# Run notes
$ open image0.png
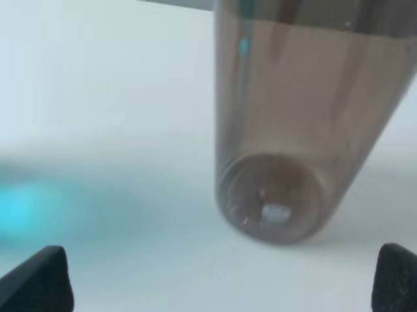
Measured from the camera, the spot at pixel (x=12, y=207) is 217 millimeters away.
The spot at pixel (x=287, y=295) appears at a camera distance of 194 millimeters.
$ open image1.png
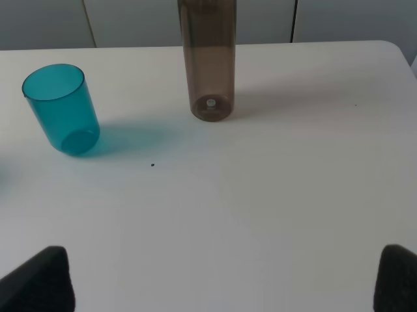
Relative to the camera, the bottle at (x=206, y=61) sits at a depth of 450 millimeters.
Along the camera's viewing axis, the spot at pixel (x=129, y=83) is 580 millimeters out.
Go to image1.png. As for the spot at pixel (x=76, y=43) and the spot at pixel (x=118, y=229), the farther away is the spot at pixel (x=76, y=43).
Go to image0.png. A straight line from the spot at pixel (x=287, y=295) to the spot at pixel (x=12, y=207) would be 152 millimeters long.
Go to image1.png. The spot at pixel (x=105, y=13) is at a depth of 759 millimeters.
